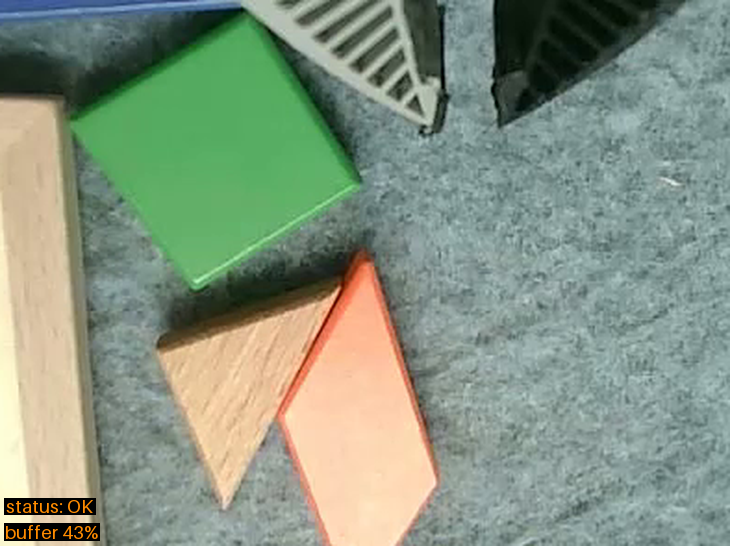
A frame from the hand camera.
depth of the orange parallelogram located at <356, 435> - 160 millimetres.
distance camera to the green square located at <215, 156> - 142 millimetres.
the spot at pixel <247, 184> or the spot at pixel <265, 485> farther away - The spot at pixel <265, 485>.
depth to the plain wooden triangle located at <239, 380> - 155 millimetres.
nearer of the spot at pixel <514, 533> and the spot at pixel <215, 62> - The spot at pixel <215, 62>.
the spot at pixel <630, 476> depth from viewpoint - 182 millimetres.
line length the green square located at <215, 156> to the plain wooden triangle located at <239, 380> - 41 millimetres.
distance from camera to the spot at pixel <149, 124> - 140 millimetres.
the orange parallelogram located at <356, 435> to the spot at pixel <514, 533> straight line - 48 millimetres.
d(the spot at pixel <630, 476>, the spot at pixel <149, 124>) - 123 millimetres.
